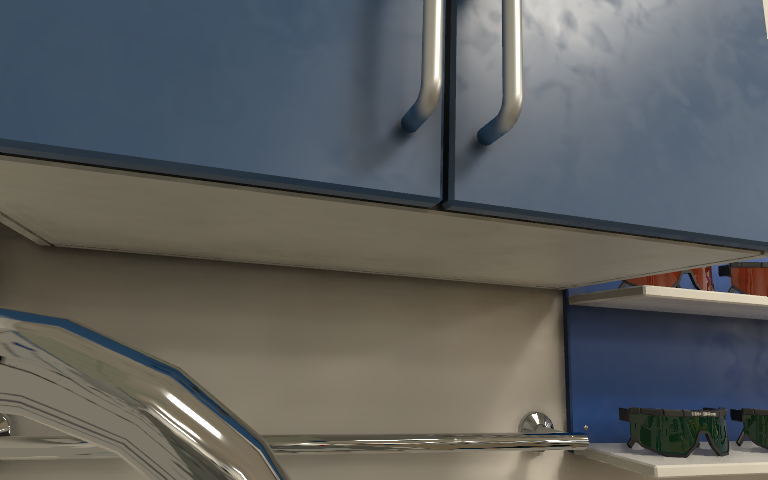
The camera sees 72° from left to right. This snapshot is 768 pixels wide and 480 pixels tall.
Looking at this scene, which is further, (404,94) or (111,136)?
(404,94)

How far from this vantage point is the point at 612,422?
25.98 inches

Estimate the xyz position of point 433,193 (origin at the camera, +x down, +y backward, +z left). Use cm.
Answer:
(-2.8, -32.1, -3.0)

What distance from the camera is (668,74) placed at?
402mm

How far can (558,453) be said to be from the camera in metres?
0.642

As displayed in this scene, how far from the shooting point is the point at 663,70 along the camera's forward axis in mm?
401

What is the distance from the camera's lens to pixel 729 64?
42.6 cm

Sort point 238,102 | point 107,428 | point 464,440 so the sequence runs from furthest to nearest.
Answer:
1. point 464,440
2. point 238,102
3. point 107,428

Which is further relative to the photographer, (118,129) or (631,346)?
(631,346)

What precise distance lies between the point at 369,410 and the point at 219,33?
424 mm

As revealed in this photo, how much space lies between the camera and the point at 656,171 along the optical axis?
0.380 metres

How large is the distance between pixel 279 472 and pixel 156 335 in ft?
1.485

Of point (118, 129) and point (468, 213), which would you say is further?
point (468, 213)

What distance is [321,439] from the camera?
49.0cm

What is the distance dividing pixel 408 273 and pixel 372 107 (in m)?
0.306

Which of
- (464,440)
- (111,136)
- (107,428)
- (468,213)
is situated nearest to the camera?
(107,428)

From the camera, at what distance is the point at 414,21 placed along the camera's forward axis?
34.0cm

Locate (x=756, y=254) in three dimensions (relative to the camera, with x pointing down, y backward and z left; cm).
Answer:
(1.2, -42.3, -30.0)

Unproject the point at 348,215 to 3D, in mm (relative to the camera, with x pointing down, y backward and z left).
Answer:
(-16, -352, 24)

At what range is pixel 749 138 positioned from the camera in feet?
1.367

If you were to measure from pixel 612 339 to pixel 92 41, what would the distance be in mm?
651

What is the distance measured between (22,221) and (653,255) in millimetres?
513

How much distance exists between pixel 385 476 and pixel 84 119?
46.9 centimetres
